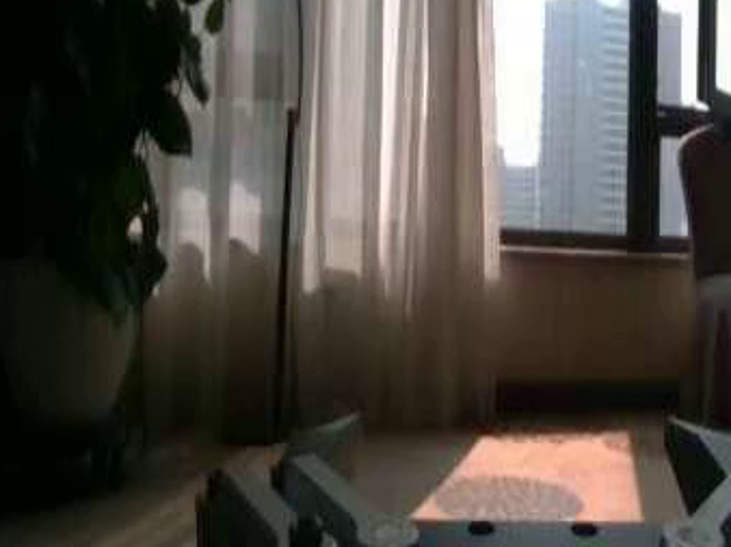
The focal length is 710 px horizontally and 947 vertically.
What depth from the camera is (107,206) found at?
1.690 metres

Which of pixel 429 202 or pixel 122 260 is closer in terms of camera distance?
pixel 122 260

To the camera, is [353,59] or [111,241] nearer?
[111,241]

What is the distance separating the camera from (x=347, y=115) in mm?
2455

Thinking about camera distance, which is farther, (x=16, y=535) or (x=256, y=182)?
(x=256, y=182)

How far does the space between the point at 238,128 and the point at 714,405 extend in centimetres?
182.9

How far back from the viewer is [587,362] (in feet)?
8.801

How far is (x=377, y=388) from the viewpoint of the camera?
241.1 cm

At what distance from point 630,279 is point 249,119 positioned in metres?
1.524

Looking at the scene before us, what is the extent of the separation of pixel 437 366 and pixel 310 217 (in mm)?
578

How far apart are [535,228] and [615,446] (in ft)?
2.876

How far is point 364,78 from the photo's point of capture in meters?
2.440

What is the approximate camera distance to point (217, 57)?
238.9 cm

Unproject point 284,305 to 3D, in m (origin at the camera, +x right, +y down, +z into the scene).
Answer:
(-0.246, 0.074, 2.298)

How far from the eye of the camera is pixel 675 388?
107.23 inches

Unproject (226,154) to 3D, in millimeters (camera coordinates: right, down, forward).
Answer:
(-448, -297, 2398)

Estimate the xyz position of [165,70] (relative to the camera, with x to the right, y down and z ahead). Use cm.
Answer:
(-46.2, -36.1, 172.3)

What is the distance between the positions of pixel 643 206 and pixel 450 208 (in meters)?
0.967

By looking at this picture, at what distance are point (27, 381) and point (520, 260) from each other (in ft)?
5.393

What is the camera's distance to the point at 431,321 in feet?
7.940

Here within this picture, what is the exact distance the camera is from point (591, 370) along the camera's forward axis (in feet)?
8.808
